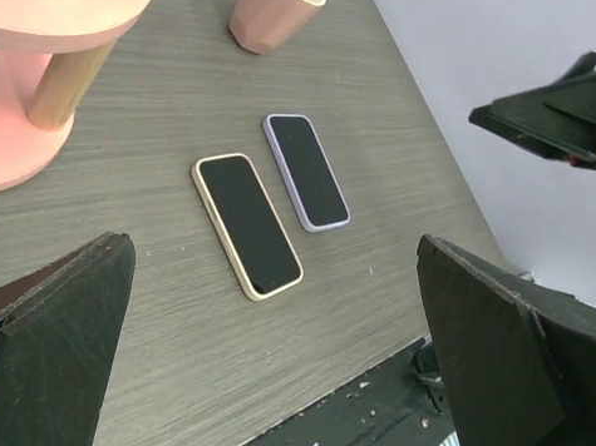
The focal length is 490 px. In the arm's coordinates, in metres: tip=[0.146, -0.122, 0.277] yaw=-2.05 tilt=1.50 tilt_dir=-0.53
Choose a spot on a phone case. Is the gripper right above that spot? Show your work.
Phone case: at (308, 226)
Spot straight below the gripper: (37, 397)
Offset right in the image: about 0.231 m
Offset up in the image: about 0.206 m
Image right, in the arm's axes = (cos(yaw), sin(yaw)) = (cos(-2.05), sin(-2.05)) = (-0.461, -0.887)
Image up, in the arm's axes = (-sin(yaw), cos(yaw)) = (0.887, -0.461)
Move = offset right * image right + offset up * image up = 0.231 * (-0.461, -0.887) + 0.206 * (0.887, -0.461) = (0.076, -0.300) m
Target = tip + move = (0.146, -0.122) + (0.076, -0.300) = (0.222, -0.422) m
Distance to move = sqrt(0.076^2 + (-0.300)^2) = 0.309 m
Lined up (within 0.02 m)? 0.309 >= 0.02, so no
